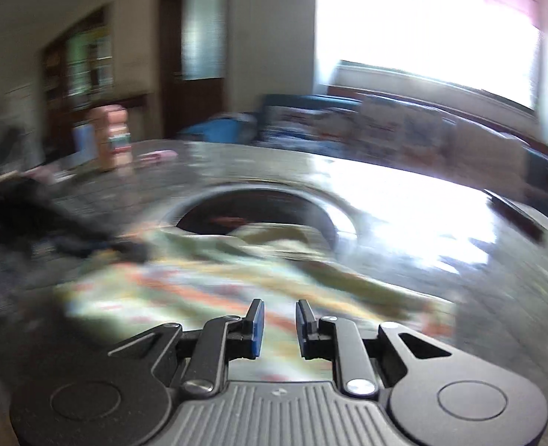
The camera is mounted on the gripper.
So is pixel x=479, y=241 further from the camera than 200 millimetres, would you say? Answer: Yes
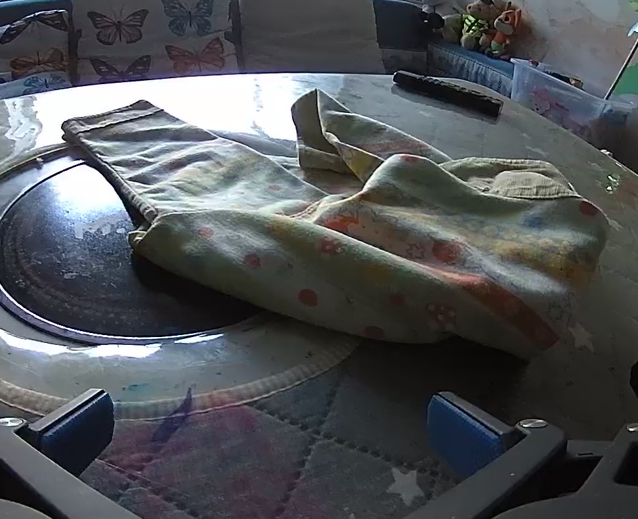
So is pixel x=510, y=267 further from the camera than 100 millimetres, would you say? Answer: Yes
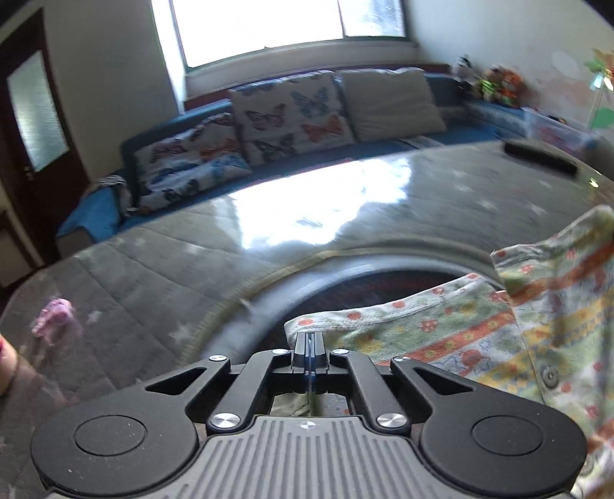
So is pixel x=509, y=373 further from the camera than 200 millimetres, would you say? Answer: No
